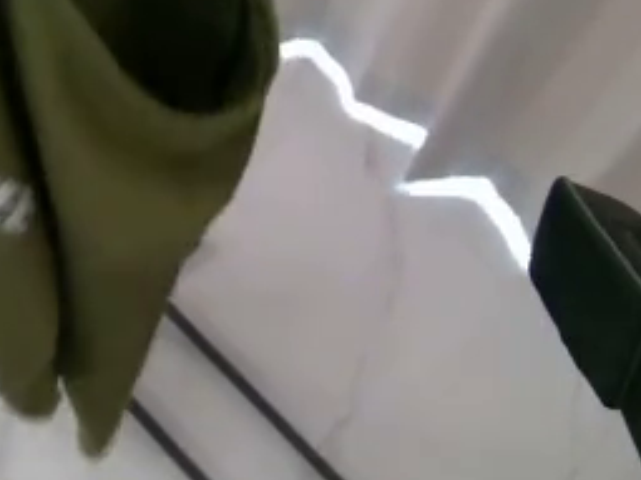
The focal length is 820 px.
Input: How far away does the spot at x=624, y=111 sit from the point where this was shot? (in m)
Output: 1.177 m
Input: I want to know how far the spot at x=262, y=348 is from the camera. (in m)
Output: 1.244 m
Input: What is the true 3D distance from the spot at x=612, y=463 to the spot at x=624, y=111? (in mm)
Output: 512 mm
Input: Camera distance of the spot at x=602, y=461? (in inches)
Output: 50.7 in
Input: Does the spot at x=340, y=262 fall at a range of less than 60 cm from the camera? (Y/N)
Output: N
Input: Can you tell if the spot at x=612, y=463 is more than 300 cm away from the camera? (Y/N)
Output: N
